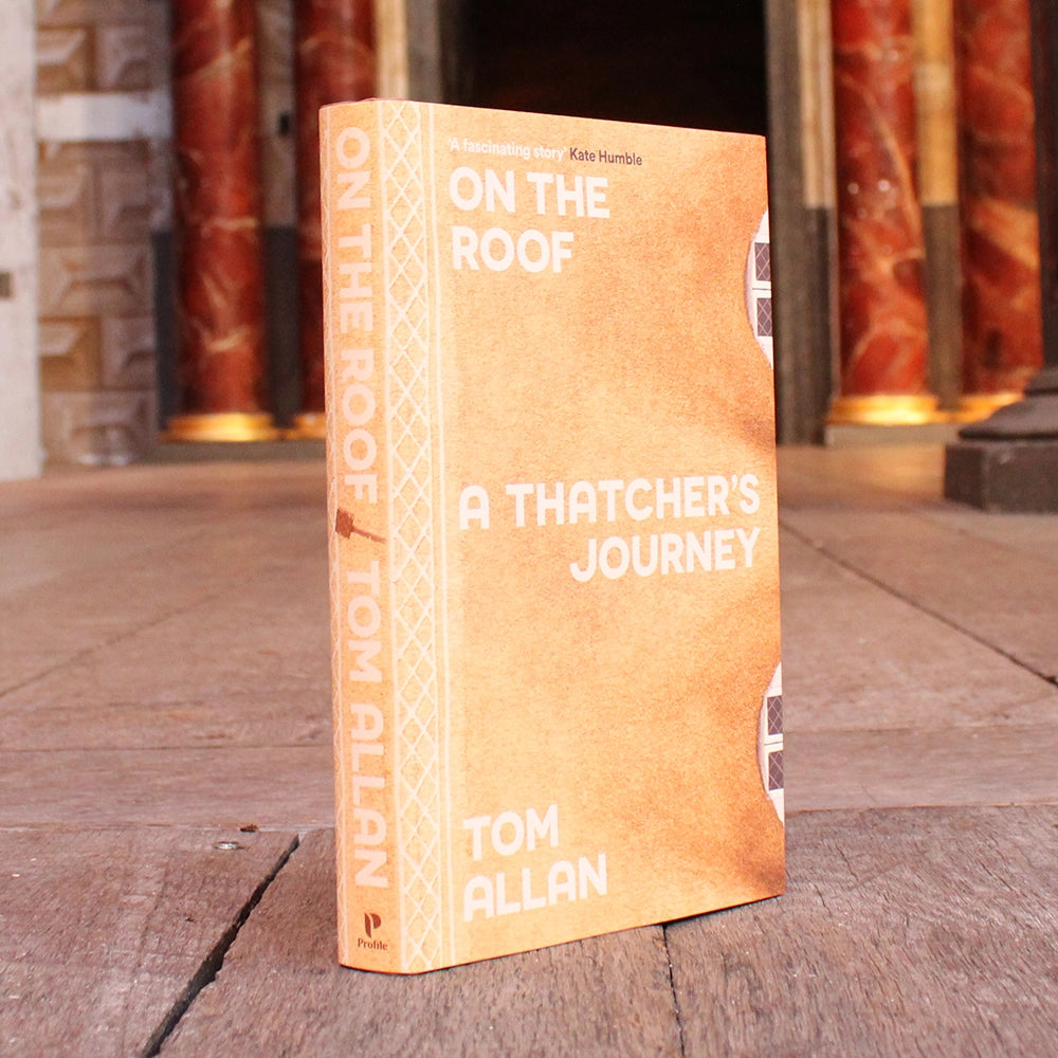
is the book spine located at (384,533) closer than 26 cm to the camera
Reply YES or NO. NO
